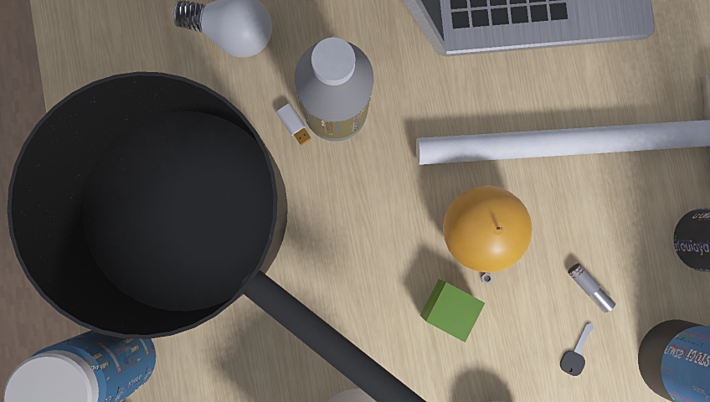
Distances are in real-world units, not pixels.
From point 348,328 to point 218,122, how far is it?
23.0 centimetres

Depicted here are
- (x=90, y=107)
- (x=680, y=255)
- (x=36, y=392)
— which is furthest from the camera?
(x=680, y=255)

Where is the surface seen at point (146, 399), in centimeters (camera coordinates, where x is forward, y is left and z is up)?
(53.2, 19.3, -18.3)

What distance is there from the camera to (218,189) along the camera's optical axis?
1.775 ft

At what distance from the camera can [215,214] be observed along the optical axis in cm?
53.9

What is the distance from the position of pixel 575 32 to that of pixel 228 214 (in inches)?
14.69

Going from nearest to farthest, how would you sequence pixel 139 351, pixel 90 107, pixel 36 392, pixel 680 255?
pixel 36 392 → pixel 90 107 → pixel 139 351 → pixel 680 255

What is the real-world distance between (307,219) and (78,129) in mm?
212

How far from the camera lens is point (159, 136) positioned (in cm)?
54.3

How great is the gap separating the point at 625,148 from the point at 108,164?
0.484 m

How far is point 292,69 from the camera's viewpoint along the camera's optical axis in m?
0.554

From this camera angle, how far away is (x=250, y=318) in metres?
0.539

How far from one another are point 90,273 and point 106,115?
14.1 cm

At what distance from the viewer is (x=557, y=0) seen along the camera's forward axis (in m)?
0.551

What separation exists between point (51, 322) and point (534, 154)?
3.833ft

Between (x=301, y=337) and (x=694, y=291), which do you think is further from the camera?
(x=694, y=291)

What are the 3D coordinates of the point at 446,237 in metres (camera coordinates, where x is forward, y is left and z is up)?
(0.506, -0.081, -0.032)

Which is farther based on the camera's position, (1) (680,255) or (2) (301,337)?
(1) (680,255)

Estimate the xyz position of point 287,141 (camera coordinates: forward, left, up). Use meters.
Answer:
(0.549, 0.064, 0.057)

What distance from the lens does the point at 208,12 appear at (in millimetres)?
510

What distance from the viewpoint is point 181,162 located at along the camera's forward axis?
54.2cm

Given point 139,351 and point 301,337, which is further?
point 139,351

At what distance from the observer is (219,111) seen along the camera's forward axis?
51.1 cm
